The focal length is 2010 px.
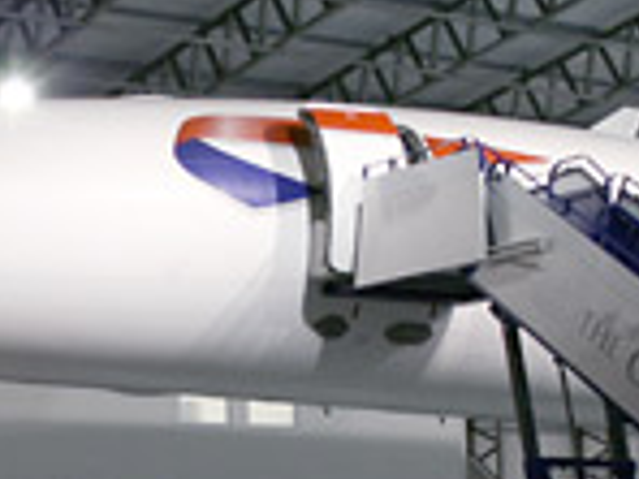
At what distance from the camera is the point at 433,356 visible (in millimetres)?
12236

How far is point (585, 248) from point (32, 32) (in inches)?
597

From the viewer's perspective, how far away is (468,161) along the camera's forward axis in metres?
11.1

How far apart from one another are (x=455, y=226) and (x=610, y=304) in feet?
3.06

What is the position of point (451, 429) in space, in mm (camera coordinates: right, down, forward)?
(1652, 2420, 25965)

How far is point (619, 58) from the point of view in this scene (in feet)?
96.9

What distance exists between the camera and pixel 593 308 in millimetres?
10826

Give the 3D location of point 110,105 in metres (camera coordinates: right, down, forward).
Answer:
(-1.23, -0.79, 11.85)

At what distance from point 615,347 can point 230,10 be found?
15.7 meters

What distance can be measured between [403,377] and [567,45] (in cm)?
1687

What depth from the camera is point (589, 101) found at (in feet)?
103

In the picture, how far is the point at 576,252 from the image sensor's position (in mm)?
10948

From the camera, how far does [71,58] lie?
88.3 feet

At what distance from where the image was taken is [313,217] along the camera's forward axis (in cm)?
1163

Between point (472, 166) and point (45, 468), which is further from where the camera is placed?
point (45, 468)

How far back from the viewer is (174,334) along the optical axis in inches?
440

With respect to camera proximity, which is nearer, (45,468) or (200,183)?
(200,183)

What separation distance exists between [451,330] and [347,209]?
109 cm

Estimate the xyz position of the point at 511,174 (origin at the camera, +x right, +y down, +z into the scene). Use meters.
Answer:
(1.08, -0.37, 11.81)

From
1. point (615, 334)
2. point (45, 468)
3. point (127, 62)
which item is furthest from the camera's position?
point (127, 62)

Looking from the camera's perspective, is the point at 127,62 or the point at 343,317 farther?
the point at 127,62

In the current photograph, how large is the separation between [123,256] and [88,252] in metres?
0.21

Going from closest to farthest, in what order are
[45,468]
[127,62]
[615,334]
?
[615,334], [45,468], [127,62]
